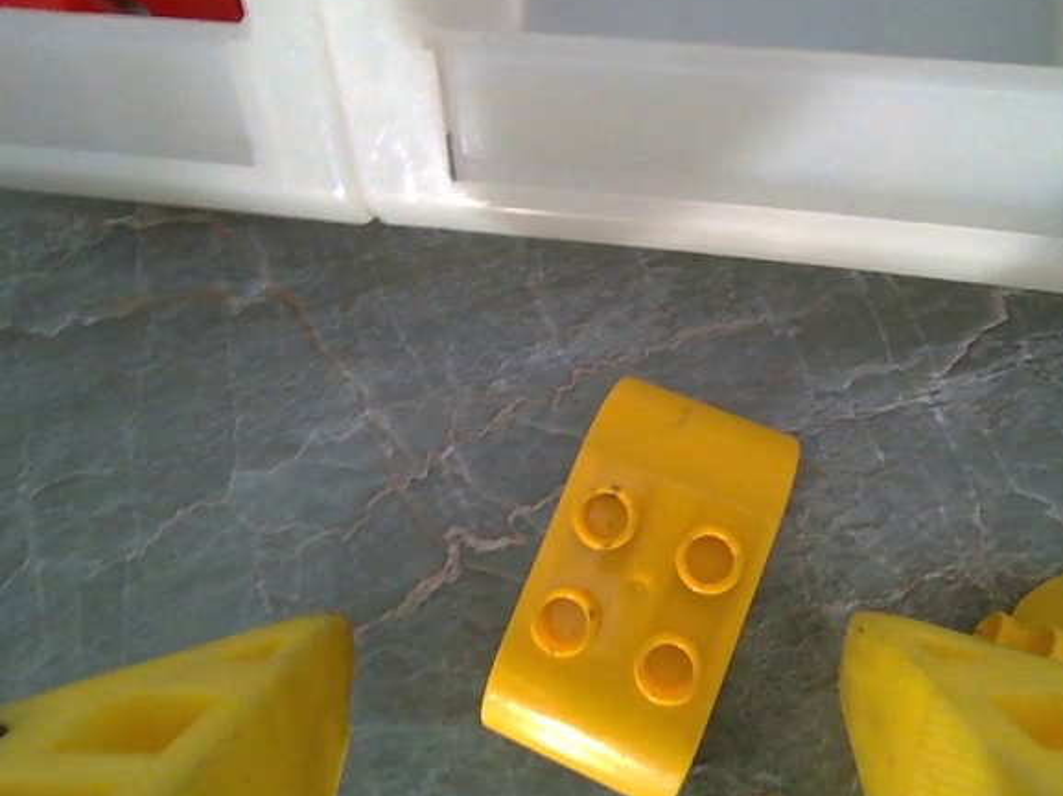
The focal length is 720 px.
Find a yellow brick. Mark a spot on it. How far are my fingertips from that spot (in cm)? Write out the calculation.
Where the fingertips would meet: pixel (599, 650), depth ≈ 9.3 cm
Yellow brick: pixel (638, 597), depth ≈ 10.4 cm
Forward = object depth - fingertip depth = 10.4 - 9.3 = 1.1 cm
Right of the fingertips ≈ 0.6 cm
Down from the fingertips ≈ -0.4 cm
Total distance = √(forward² + right² + down²) = √(1.1² + 0.6² + (-0.4)²) = 1.3 cm
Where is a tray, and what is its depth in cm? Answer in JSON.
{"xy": [774, 129], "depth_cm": 9.4}
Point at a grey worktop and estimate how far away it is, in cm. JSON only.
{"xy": [223, 404], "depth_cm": 14.1}
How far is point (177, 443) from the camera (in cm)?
14.0
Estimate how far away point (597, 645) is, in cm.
10.3
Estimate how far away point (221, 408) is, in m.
0.14
